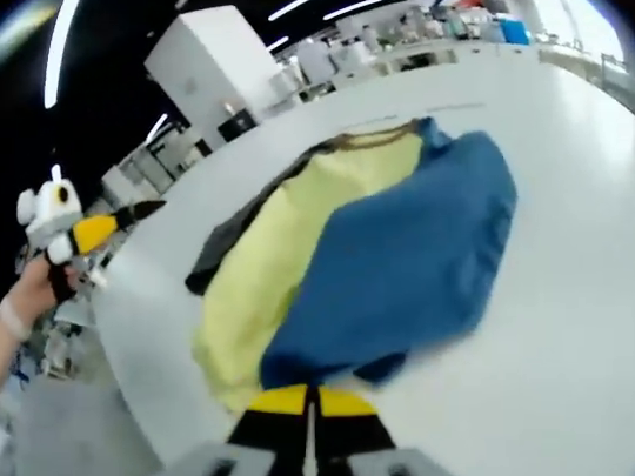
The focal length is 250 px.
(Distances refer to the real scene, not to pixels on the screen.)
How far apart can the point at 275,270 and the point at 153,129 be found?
661.7 centimetres

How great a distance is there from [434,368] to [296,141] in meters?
0.545

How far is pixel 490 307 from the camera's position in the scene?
113mm

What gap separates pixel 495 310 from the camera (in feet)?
0.362

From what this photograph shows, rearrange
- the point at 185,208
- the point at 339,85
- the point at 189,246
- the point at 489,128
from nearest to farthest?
the point at 489,128 → the point at 189,246 → the point at 185,208 → the point at 339,85

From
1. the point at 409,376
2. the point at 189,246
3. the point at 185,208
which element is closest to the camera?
the point at 409,376

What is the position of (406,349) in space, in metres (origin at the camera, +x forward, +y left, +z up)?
(0.116, -0.048, -0.058)

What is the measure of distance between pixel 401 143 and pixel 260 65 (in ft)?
10.636

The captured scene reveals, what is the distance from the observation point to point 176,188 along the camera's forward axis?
49.24 inches

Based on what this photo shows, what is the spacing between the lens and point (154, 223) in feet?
2.841

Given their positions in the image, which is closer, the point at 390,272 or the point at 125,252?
the point at 390,272

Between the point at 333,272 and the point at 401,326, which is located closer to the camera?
the point at 401,326

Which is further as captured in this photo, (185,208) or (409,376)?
(185,208)

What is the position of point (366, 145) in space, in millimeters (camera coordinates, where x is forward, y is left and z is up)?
(339, -71, 137)

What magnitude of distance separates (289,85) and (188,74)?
4.329 feet

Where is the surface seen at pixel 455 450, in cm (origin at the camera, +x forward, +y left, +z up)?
(6.9, -6.7, -9.5)

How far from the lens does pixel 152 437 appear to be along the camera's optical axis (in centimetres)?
14.0

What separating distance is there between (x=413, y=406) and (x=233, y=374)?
4.34 inches

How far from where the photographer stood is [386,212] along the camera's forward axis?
0.491ft

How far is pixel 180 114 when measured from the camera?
2.756m

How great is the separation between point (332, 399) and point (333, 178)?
0.264m

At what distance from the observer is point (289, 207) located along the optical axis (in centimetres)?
30.6

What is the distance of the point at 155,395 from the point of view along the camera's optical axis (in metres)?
0.180
